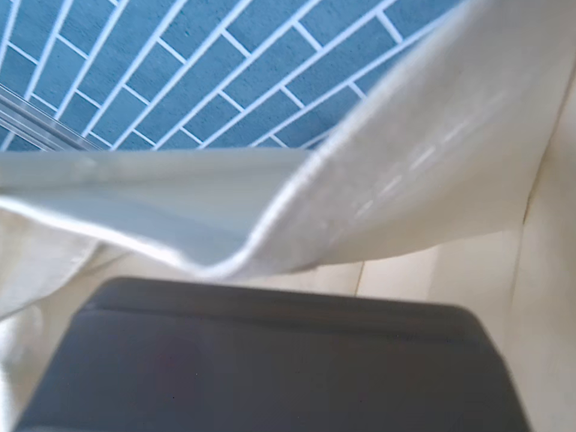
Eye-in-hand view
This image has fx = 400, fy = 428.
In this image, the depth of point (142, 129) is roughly 56 cm.
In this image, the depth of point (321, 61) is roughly 42 cm.
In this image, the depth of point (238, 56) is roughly 43 cm.
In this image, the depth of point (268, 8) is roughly 39 cm.
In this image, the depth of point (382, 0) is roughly 37 cm.
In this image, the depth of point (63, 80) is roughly 50 cm.
